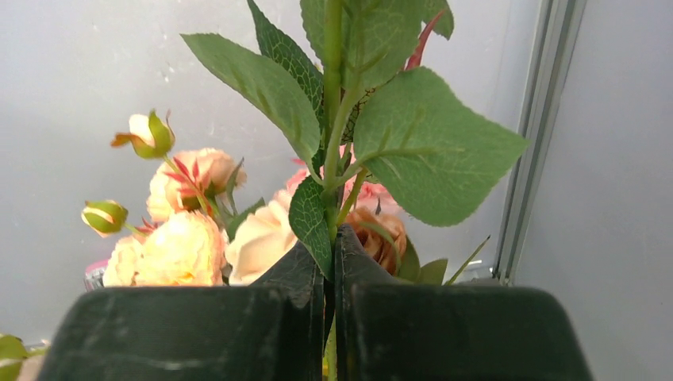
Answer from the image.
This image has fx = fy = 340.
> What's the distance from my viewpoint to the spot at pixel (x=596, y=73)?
Approx. 36.8 cm
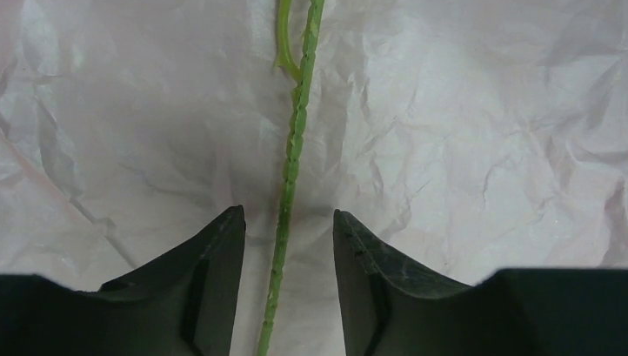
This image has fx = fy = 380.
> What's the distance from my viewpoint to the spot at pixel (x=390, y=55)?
Approx. 14.4 cm
